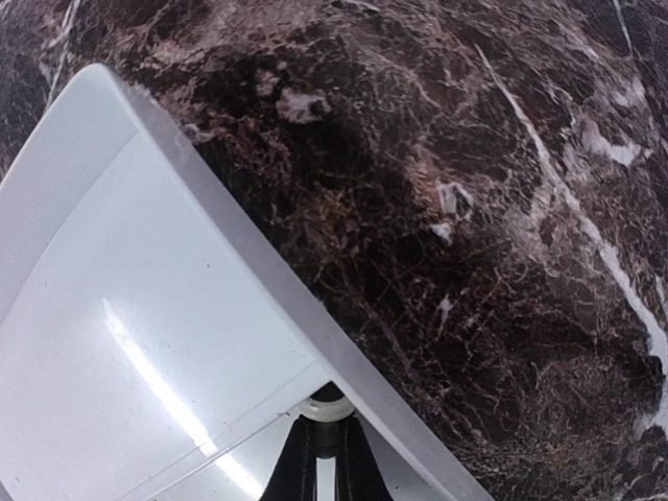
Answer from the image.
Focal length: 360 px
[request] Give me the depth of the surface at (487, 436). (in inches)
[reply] 3.6 inches
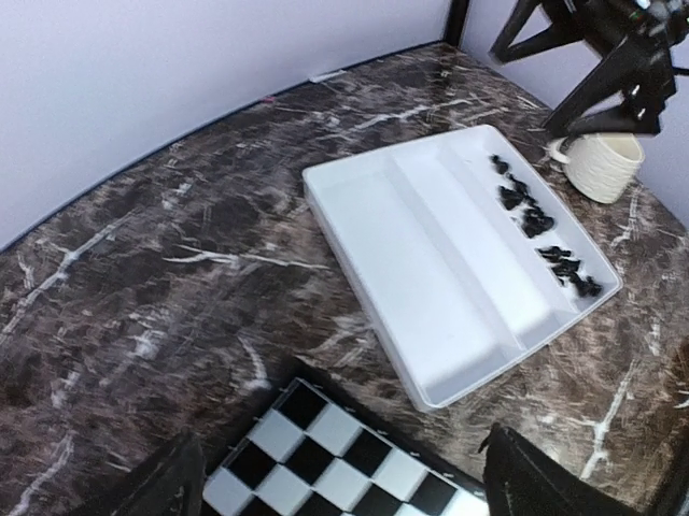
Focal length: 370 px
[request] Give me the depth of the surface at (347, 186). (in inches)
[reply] 16.2 inches
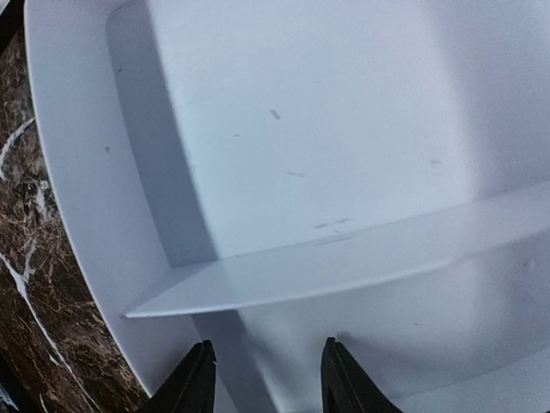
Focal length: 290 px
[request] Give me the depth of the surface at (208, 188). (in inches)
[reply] 3.6 inches
